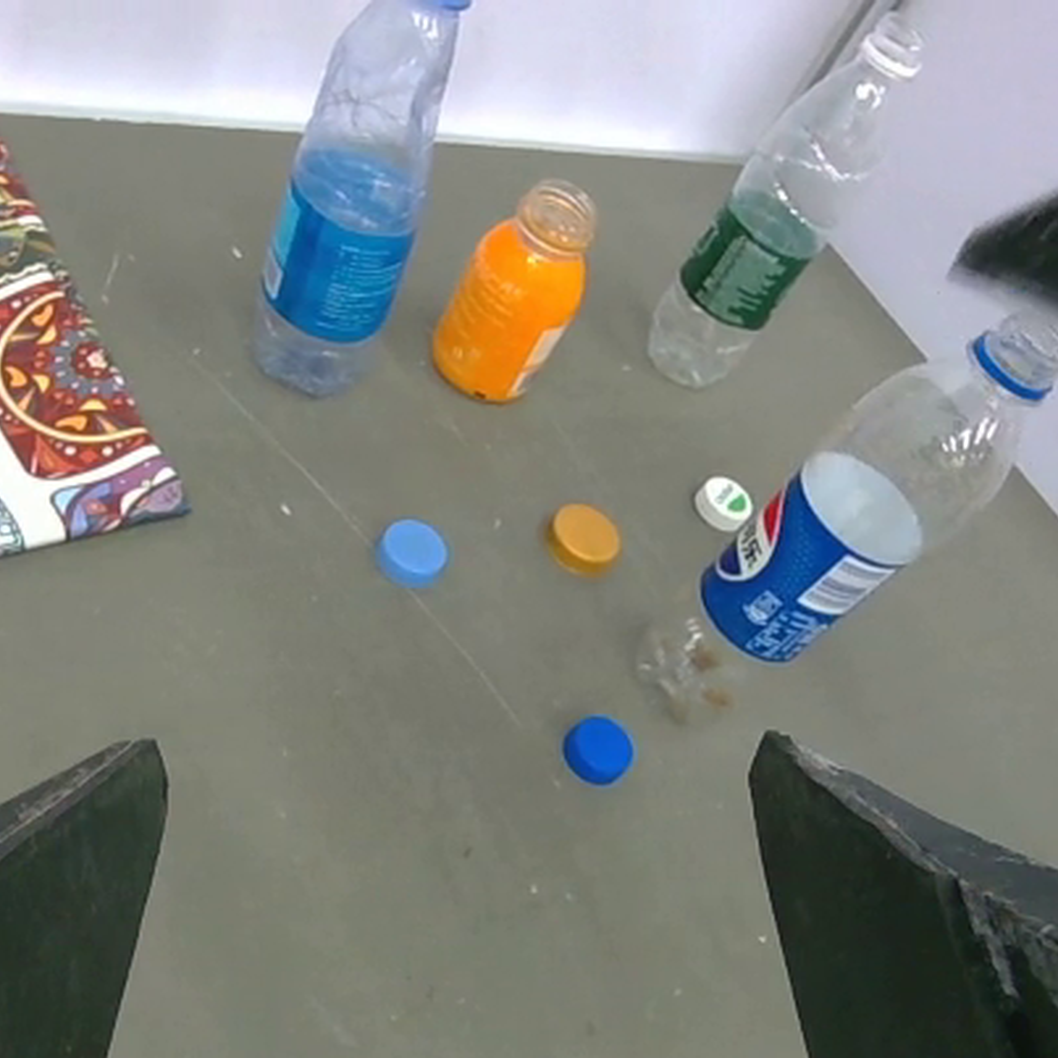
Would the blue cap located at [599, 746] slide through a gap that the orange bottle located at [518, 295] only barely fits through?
Yes
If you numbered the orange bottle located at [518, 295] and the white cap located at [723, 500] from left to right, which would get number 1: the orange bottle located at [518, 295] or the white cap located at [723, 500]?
The orange bottle
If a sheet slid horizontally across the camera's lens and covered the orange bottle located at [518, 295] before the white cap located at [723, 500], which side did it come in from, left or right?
Left
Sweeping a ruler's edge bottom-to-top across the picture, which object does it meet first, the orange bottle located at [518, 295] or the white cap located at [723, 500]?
The white cap
